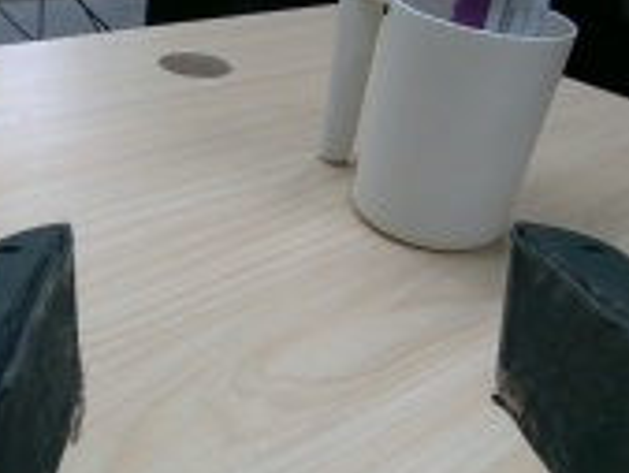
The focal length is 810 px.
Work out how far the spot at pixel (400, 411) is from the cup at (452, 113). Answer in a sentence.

In the real scene, the spot at pixel (400, 411) and the cup at (452, 113) are separated by 12 centimeters, point to point.

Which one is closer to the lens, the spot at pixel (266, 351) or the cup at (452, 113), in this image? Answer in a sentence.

Measured from the camera, the closer of the spot at pixel (266, 351) and the cup at (452, 113) is the spot at pixel (266, 351).

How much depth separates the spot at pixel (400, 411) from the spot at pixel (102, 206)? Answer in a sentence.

The front-to-back separation from the spot at pixel (400, 411) back to the spot at pixel (102, 206) is 8 centimeters.

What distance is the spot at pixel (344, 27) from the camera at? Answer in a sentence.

Along the camera's viewing axis, the spot at pixel (344, 27) is 38 centimeters out.

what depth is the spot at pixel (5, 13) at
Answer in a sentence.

The spot at pixel (5, 13) has a depth from the camera of 160 centimeters.

